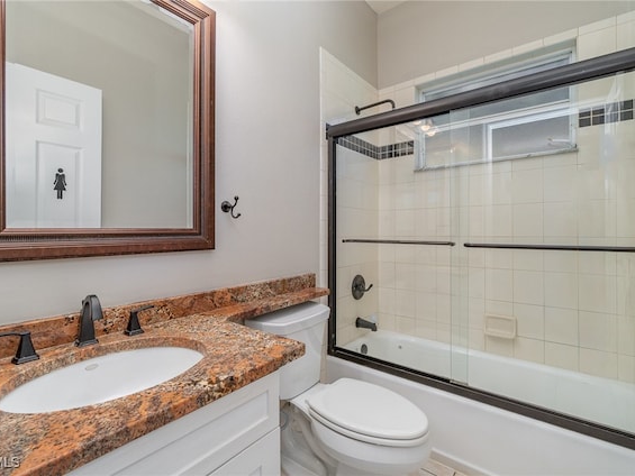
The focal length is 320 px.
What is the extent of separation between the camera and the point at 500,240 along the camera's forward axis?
1.96 m

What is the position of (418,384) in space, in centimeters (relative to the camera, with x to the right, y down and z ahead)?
(50, 74, 163)

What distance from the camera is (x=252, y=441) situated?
766 mm

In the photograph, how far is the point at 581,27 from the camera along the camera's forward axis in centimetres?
180

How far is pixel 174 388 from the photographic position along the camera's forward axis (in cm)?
61

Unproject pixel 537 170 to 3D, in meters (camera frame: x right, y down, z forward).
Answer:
(1.24, -0.39, 1.87)

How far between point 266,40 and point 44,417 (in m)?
1.62

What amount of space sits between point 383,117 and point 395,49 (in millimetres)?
950

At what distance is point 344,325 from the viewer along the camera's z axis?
80.7 inches

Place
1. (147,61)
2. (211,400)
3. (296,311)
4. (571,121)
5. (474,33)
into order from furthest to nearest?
(474,33) → (571,121) → (296,311) → (147,61) → (211,400)

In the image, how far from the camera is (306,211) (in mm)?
1781

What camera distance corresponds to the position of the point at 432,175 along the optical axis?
6.97 ft

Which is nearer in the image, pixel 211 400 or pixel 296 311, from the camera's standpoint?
pixel 211 400

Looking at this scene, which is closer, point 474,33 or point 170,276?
point 170,276

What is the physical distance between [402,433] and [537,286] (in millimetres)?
1323

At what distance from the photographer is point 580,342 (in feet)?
5.84

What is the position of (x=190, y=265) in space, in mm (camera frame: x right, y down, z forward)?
(-489, 105, 1196)

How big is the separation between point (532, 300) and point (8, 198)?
2372 mm

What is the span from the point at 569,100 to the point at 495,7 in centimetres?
81

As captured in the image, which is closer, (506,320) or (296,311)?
(296,311)

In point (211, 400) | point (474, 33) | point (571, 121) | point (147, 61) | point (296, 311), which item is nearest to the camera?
point (211, 400)

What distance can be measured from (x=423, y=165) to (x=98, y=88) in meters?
1.82

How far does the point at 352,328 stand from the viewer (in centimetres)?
209
